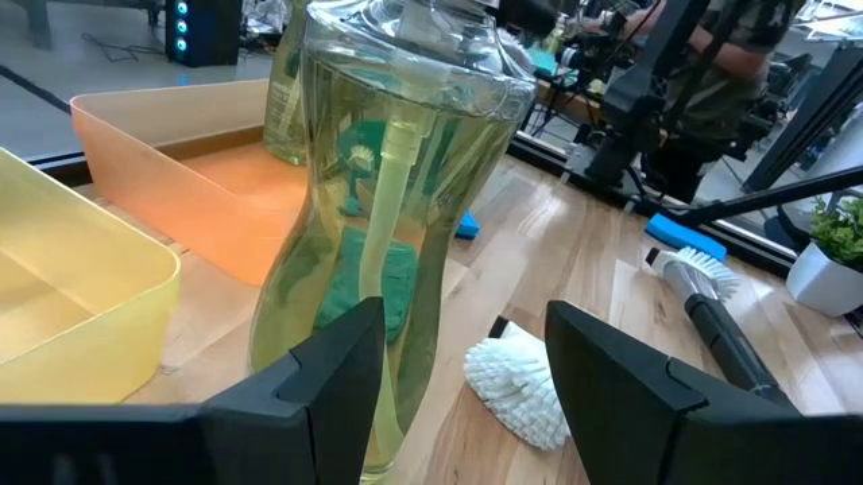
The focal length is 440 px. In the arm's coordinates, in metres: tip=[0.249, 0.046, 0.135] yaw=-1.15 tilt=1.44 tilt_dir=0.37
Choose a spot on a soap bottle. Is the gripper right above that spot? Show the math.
Soap bottle: at (393, 202)
Where the gripper would land: below the image
Error right in the image ≈ -0.028 m
Error up in the image ≈ 0.017 m
Image right, in the arm's axes = (cos(yaw), sin(yaw)) = (cos(-1.15), sin(-1.15)) = (0.408, -0.913)
Image up, in the arm's axes = (-sin(yaw), cos(yaw)) = (0.913, 0.408)
Move = error right · image right + error up · image up = -0.028 · (0.408, -0.913) + 0.017 · (0.913, 0.408) = (0.004, 0.033) m
New position = tip + move = (0.249, 0.046) + (0.004, 0.033) = (0.253, 0.079) m
Distance to move = √(0.004² + 0.033²) = 0.033 m
Lined up (within 0.02 m)? 0.033 ≥ 0.02, so no
